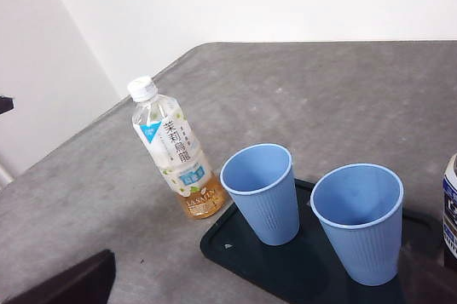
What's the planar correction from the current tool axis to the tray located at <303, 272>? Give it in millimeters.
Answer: Right: 53 millimeters / down: 194 millimeters
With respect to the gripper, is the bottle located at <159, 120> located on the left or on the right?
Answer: Left
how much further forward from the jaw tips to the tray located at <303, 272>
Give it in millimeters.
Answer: 257 millimeters
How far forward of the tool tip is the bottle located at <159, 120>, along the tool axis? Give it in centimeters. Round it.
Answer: 34 centimeters
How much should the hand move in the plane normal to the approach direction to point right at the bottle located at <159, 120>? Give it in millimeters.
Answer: Left: 114 millimeters / down: 39 millimeters
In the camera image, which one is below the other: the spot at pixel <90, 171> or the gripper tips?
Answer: The gripper tips
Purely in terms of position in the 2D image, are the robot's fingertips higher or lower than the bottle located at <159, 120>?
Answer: Lower
